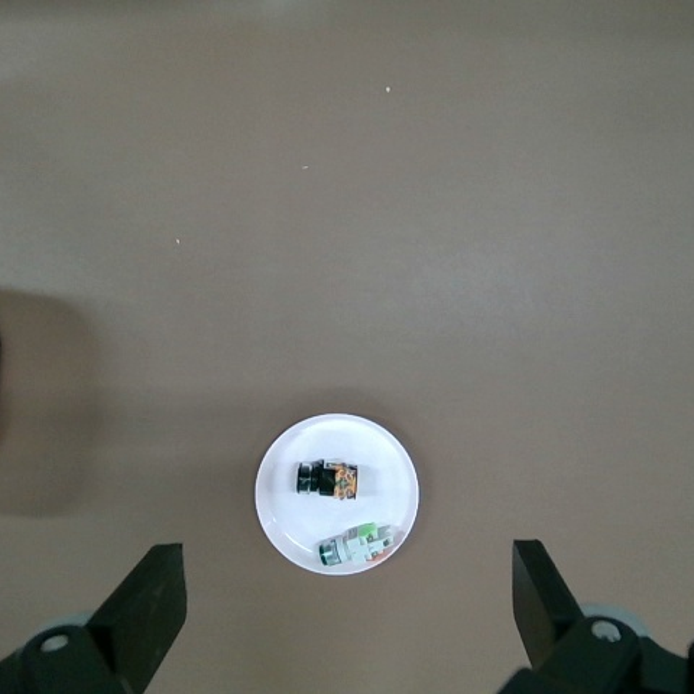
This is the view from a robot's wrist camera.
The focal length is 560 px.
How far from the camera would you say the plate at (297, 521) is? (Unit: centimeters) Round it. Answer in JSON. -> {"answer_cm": 64}
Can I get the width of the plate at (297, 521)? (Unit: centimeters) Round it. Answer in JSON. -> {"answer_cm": 19}
